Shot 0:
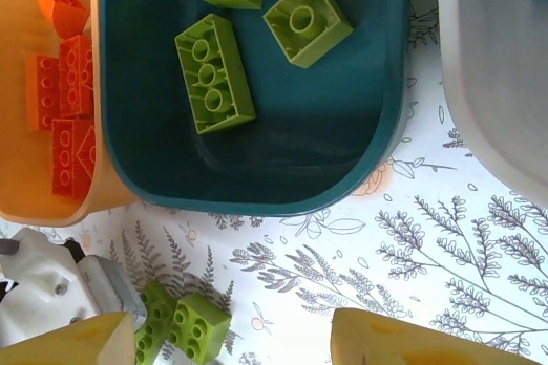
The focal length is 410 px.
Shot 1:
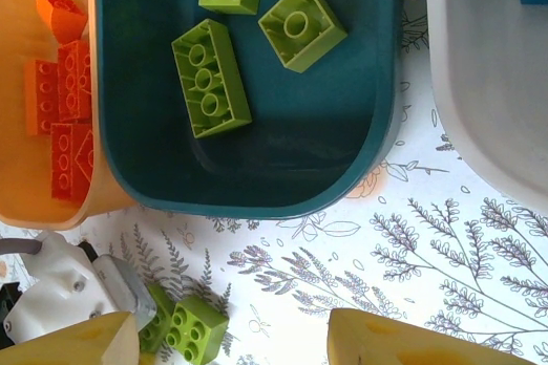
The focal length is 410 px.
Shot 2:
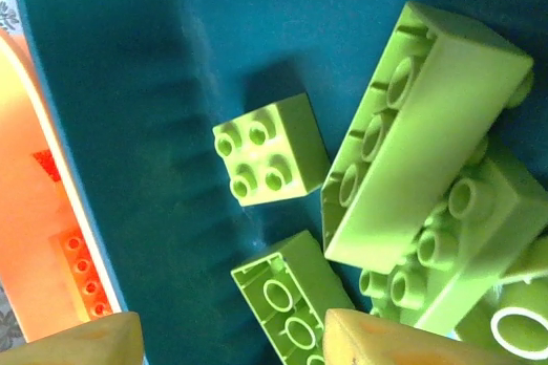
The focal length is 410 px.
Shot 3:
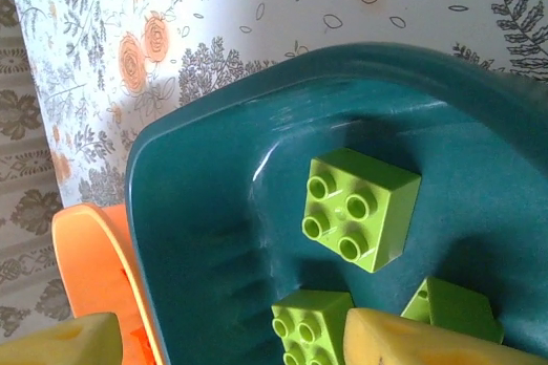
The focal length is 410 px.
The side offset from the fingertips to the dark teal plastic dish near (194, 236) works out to 0.016m left.
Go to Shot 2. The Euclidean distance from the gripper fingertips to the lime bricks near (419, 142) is 0.059m.
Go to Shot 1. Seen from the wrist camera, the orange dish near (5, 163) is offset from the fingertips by 0.188m left.
